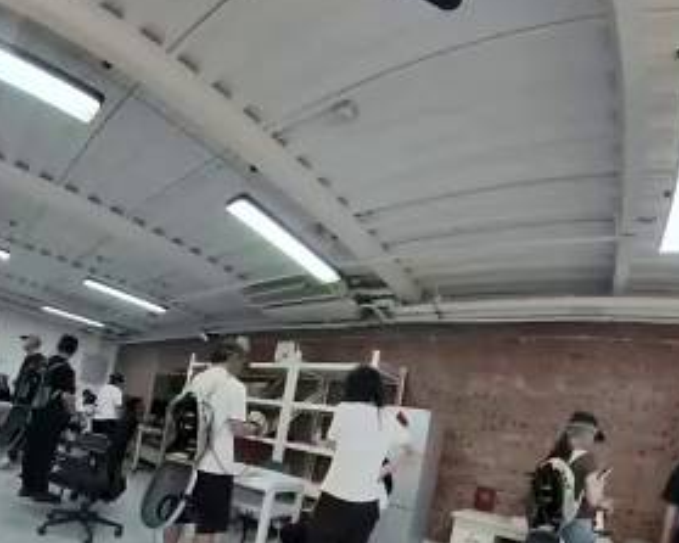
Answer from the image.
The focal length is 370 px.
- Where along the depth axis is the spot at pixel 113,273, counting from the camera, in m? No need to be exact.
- 4.5m.
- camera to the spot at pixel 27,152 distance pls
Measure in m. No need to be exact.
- 2.4m.
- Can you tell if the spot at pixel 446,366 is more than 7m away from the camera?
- Nope.
